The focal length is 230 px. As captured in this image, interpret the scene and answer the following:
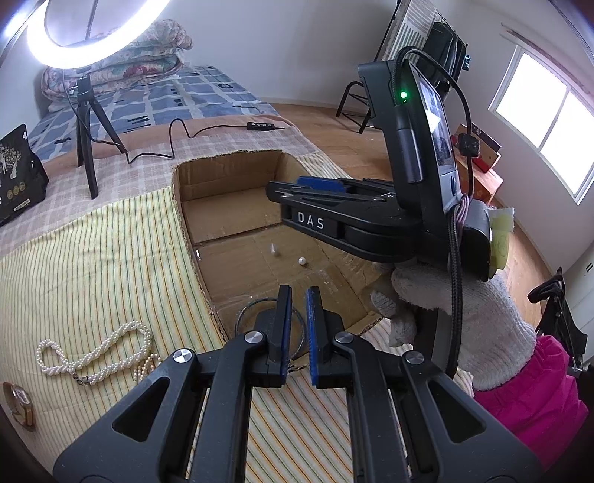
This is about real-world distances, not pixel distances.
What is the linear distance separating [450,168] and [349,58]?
2.15 meters

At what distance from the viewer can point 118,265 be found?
0.668 ft

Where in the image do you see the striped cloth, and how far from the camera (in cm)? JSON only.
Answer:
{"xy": [111, 260], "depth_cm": 20.4}

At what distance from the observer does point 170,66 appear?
69.7 cm

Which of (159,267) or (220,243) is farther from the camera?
(220,243)

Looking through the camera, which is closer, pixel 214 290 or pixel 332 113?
pixel 214 290

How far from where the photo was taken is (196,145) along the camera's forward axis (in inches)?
15.59

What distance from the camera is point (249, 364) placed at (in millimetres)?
67

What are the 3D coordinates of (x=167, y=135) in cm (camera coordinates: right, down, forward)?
(-27.9, -21.4, 40.1)

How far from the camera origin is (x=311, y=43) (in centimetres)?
131.1

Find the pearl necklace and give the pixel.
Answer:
(92,356)

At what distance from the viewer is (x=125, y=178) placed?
0.29 meters

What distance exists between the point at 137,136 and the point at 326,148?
107.0cm

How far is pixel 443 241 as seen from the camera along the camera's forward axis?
8.4 centimetres

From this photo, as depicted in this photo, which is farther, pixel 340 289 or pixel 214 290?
pixel 340 289

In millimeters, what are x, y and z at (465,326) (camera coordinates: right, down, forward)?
(83, 45, 84)

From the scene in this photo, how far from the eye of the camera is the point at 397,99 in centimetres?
8.1

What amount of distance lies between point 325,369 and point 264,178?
30.8 cm

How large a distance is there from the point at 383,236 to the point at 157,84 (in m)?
1.09
